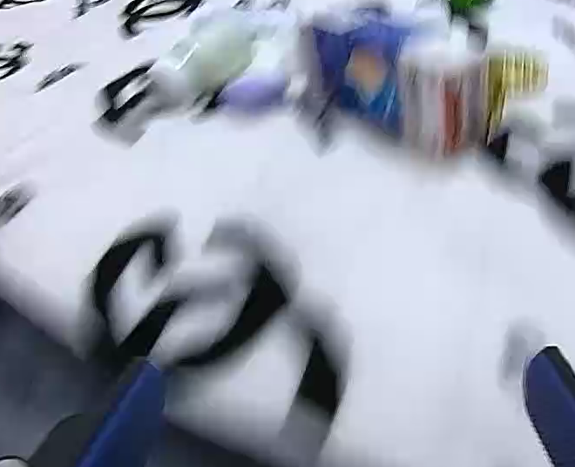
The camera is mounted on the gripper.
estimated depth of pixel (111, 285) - 21.2 centimetres.
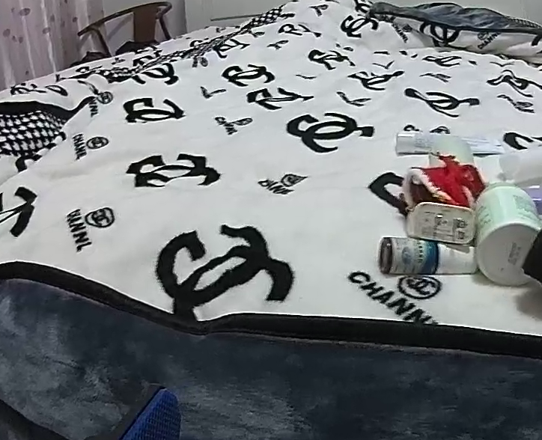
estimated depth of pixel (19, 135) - 55.4 centimetres.
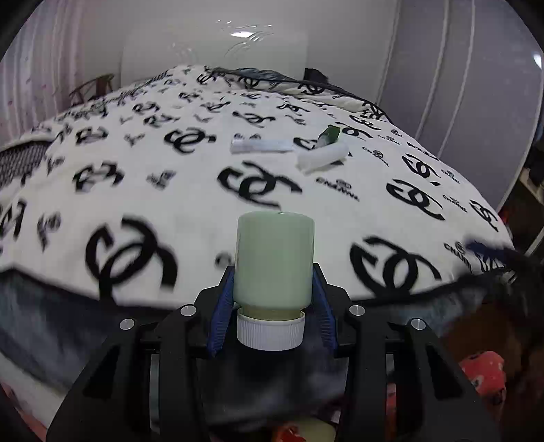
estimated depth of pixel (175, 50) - 129.6 centimetres.
